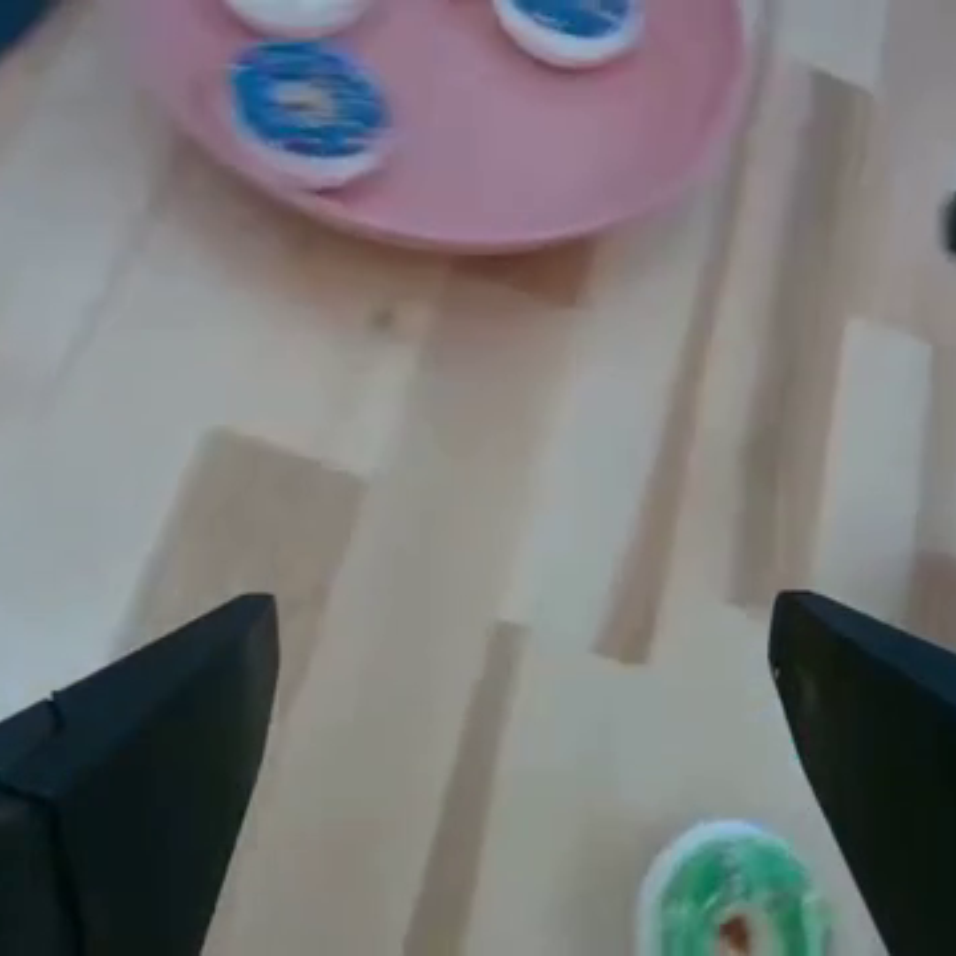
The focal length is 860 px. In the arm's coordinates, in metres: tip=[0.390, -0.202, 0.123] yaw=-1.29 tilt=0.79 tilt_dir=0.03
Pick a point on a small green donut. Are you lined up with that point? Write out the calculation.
Small green donut: pixel (739, 893)
Going straight down, the gripper lands at: (377, 752)
Gap right in the picture: about 0.087 m
Gap up in the picture: about -0.033 m
Picture right, in the arm's axes = (cos(yaw), sin(yaw)) = (cos(-1.29), sin(-1.29)) = (0.277, -0.961)
Picture up, in the arm's axes = (-sin(yaw), cos(yaw)) = (0.961, 0.277)
Move = gap right * picture right + gap up * picture up = 0.087 * (0.277, -0.961) + (-0.033) * (0.961, 0.277) = (-0.008, -0.093) m
Goal = tip + move = (0.390, -0.202) + (-0.008, -0.093) = (0.382, -0.295) m
Distance to move = sqrt((-0.008)^2 + (-0.093)^2) = 0.093 m
Lined up (within 0.02 m)? 0.093 >= 0.02, so no
